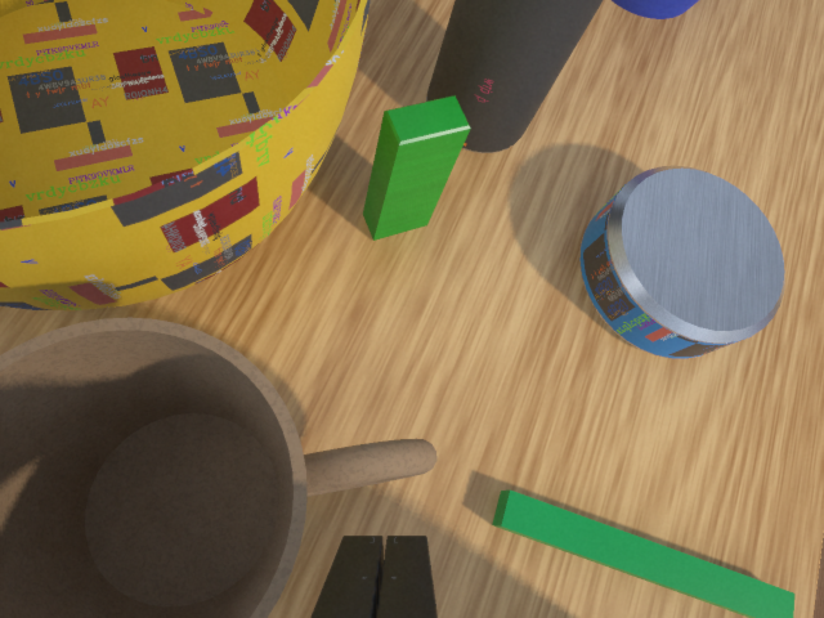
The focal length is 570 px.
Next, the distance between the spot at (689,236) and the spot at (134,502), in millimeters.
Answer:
244 millimeters
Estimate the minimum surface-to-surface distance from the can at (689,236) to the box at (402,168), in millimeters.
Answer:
73 millimeters
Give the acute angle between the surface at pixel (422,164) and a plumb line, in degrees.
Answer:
0°
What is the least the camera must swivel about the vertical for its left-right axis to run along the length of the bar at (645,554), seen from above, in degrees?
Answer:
18°
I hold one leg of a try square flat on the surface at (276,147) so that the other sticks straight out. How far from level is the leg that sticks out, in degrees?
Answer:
1°
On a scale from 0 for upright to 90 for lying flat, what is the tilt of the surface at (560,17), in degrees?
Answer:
0°
